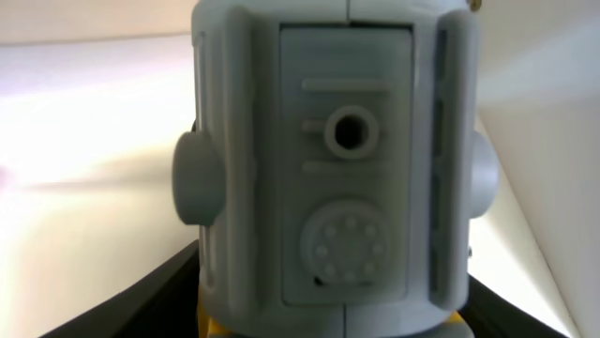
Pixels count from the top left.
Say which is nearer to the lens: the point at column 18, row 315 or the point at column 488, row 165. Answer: the point at column 488, row 165
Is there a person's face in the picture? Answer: No, no face can be seen.
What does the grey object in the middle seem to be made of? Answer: It seems to be made of moulded plastic.
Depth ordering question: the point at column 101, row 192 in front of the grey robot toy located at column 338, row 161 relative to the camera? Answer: no
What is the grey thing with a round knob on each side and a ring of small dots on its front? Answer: A toy part, possibly a toy backpack
